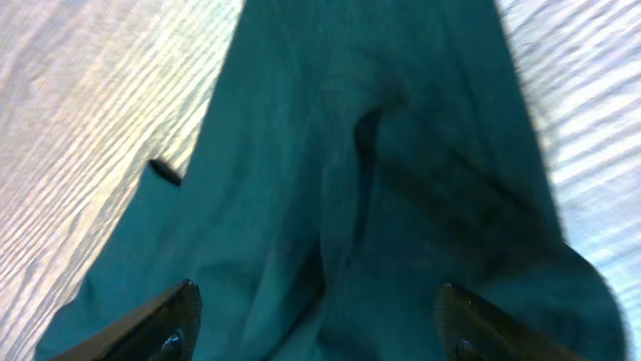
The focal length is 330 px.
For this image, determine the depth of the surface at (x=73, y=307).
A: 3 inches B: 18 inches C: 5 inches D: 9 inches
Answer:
D
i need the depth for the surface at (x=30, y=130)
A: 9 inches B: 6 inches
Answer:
A
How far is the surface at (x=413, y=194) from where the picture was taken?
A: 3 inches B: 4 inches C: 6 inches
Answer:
C
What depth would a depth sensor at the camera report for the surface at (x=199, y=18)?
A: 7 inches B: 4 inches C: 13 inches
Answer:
A
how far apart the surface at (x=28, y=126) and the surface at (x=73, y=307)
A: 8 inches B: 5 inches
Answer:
B
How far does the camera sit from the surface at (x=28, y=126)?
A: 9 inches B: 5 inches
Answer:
A
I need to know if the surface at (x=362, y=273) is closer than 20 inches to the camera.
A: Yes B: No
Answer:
A
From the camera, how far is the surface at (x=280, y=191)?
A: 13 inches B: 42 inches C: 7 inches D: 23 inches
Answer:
C
